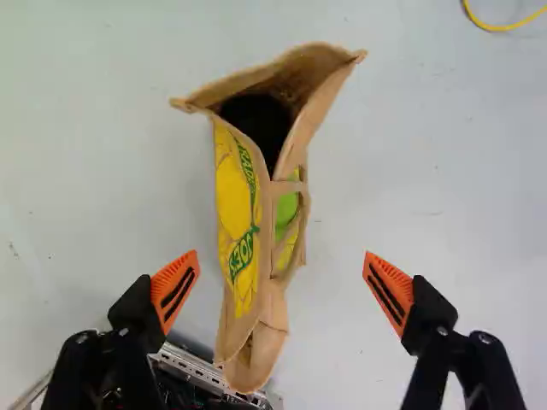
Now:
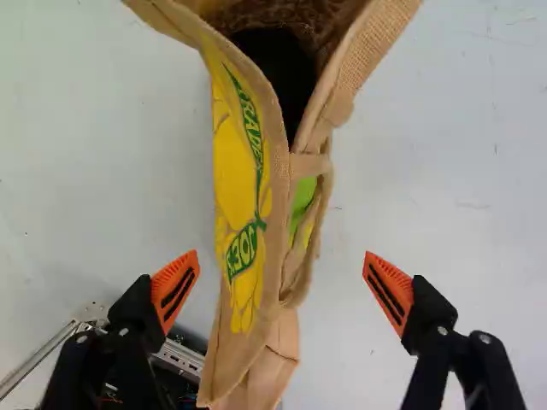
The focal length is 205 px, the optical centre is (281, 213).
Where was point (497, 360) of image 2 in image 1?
on the gripper
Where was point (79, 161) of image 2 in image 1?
[105, 193]
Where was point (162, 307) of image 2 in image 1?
on the gripper
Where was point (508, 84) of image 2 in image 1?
[440, 117]
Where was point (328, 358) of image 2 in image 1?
[323, 360]
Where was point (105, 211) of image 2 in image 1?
[124, 234]
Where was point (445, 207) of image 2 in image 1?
[405, 215]
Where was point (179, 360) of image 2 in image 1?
[186, 366]
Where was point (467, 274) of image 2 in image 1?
[433, 271]
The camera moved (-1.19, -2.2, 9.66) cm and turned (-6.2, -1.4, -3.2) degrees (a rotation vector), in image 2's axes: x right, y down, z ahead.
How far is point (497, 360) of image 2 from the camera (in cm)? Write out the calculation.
Same point in image 1: it moves with the camera, so can't triangulate
Depth by eye ~ 8.8 cm
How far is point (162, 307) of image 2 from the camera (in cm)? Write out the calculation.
Same point in image 1: it moves with the camera, so can't triangulate
Depth by eye ~ 12.3 cm
